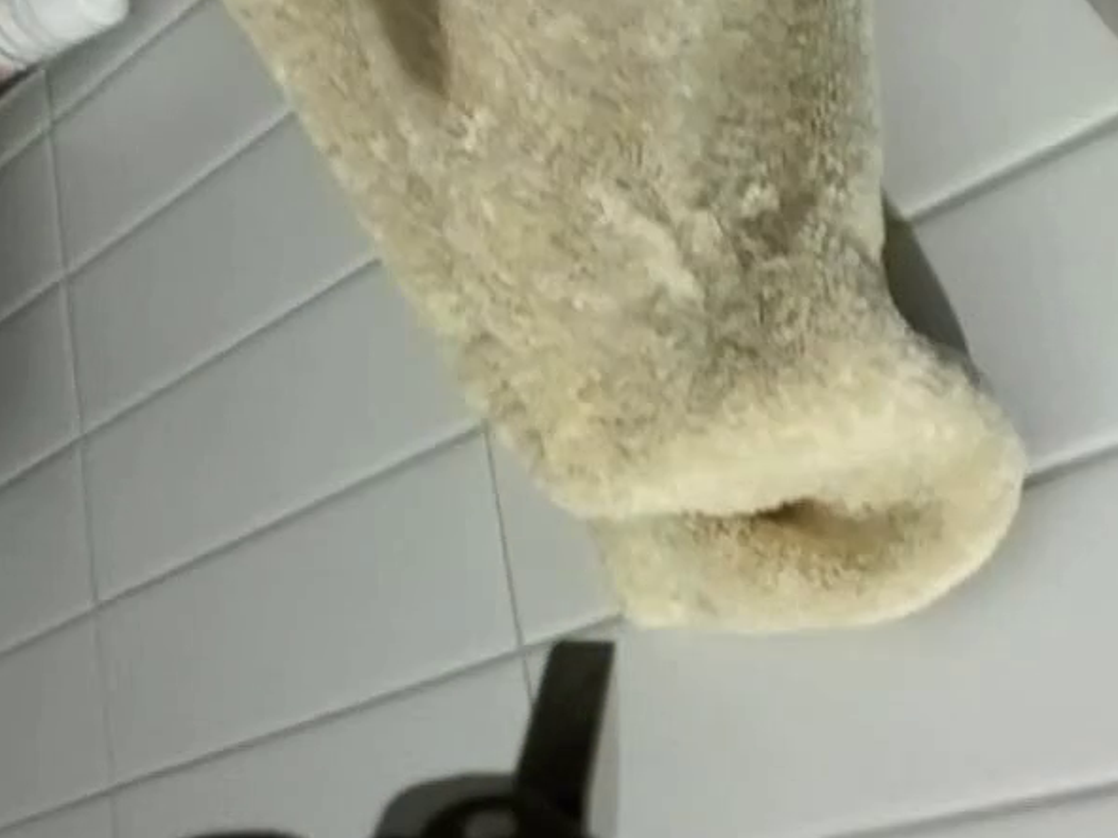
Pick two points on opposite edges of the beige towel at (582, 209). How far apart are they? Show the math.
Real size ≈ 12.1 cm
Opposite edges: (419, 312), (869, 30)
Apparent size = sqrt((869 - 419)^2 + (312 - 30)^2) = 531 px
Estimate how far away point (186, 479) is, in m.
0.516
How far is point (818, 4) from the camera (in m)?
0.316
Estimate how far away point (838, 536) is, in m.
0.323
